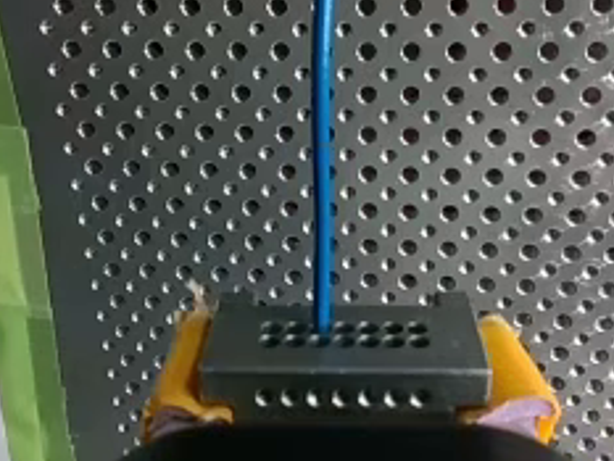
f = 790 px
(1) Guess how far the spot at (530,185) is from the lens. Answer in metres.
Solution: 0.376 meters.
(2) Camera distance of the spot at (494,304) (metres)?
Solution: 0.409 meters.
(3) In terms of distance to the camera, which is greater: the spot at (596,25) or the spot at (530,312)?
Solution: The spot at (530,312).
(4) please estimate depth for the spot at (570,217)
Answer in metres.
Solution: 0.383 meters.
